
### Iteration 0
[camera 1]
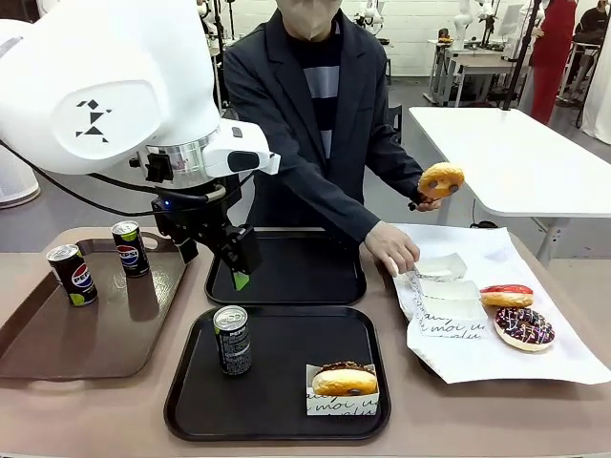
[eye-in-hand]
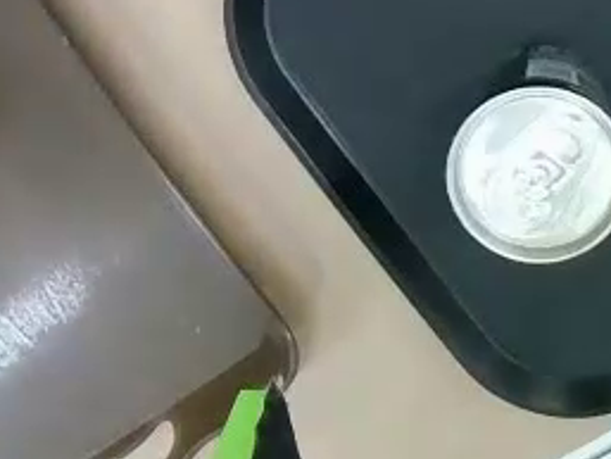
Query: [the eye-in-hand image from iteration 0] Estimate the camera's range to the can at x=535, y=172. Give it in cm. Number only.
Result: 24.3

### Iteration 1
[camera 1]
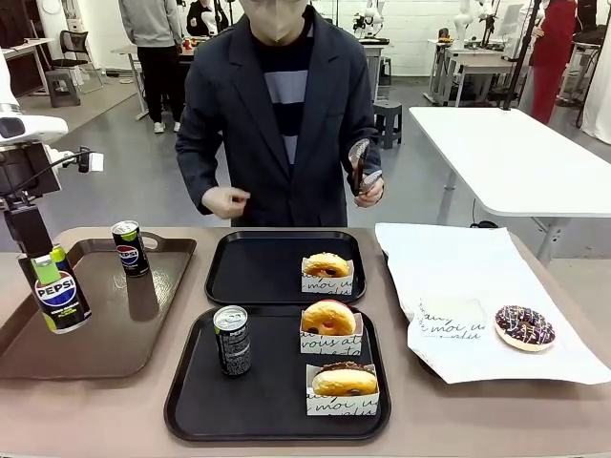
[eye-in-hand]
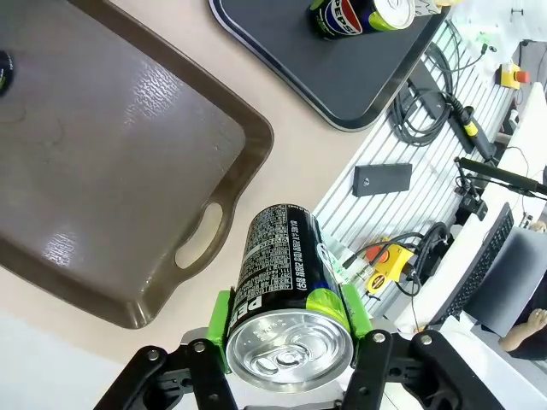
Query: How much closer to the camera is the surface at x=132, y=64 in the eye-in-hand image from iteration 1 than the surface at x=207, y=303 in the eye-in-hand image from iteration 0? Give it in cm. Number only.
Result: 17.4

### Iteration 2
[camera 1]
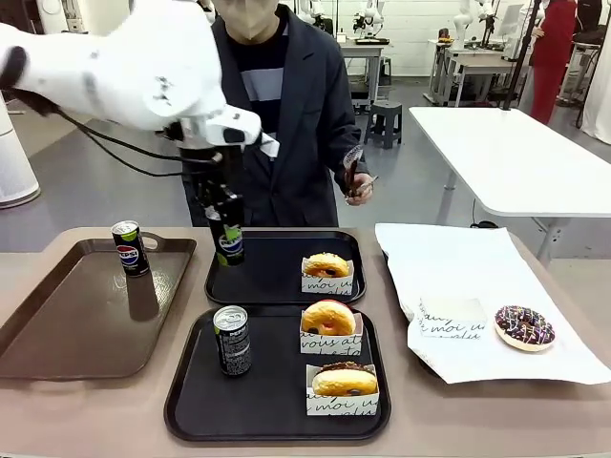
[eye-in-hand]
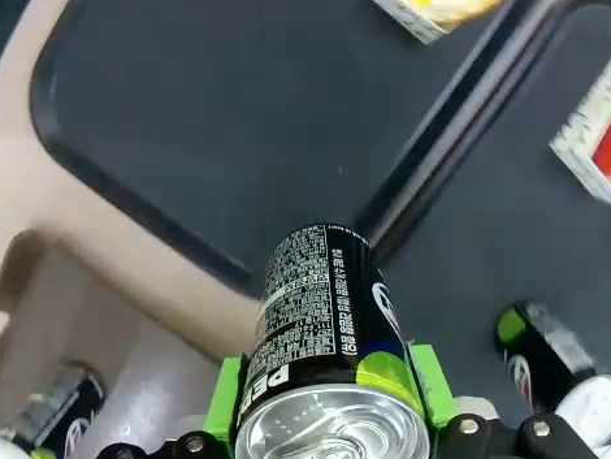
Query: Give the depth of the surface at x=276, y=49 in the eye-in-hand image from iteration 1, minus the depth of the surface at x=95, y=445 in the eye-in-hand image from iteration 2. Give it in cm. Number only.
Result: -8.1
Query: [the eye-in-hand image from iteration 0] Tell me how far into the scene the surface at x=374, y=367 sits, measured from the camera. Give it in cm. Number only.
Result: 40.9
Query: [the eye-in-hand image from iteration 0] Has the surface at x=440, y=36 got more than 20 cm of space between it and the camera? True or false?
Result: True
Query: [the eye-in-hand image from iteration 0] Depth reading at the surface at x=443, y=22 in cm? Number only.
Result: 34.7
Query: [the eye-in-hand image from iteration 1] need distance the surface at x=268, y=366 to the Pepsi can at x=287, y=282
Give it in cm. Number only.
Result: 3.8
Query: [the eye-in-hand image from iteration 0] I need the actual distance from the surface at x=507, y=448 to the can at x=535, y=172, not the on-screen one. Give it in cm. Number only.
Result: 21.0
